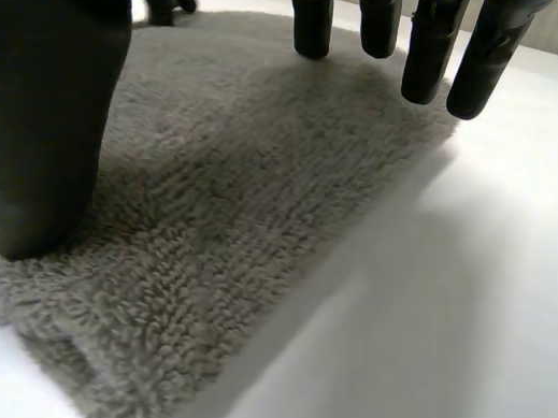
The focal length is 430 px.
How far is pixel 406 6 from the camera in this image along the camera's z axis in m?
0.668

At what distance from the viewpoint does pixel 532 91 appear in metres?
0.382

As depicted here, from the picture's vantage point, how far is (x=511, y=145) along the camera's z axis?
274 millimetres

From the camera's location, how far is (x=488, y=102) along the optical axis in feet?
1.108

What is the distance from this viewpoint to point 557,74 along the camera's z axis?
44.9 cm

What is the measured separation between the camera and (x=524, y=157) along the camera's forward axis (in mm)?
261
